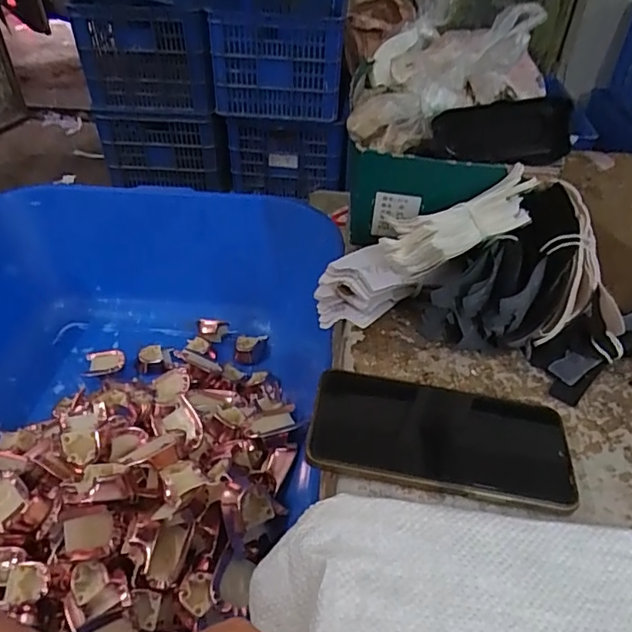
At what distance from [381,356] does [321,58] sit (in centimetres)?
167.1

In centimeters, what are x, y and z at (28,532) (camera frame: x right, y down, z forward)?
(-24.5, 18.4, 45.1)

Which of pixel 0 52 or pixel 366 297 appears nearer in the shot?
pixel 366 297

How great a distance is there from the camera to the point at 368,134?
473mm

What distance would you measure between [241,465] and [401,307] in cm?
19.6

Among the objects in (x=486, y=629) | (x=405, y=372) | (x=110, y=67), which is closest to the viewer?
(x=486, y=629)

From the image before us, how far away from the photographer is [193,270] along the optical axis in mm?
851

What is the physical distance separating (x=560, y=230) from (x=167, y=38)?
1474mm

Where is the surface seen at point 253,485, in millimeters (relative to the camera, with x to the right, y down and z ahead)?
(-49, 133, 416)

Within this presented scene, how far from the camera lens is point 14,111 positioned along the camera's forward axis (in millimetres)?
2168

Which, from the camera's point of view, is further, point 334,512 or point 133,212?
point 133,212

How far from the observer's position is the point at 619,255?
530 mm

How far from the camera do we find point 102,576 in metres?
0.415

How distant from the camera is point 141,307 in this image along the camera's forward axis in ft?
2.554

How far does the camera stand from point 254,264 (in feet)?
2.778

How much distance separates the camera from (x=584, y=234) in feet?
1.353

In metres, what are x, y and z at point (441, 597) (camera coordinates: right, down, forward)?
(0.064, 0.144, 0.272)

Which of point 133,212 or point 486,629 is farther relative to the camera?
point 133,212

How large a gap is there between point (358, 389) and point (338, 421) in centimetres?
2.8

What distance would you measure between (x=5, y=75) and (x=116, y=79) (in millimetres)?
805

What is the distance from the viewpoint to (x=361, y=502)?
0.307 m

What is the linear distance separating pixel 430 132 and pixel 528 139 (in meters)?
0.090

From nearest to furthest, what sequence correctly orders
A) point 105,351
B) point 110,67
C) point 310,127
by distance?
1. point 105,351
2. point 110,67
3. point 310,127
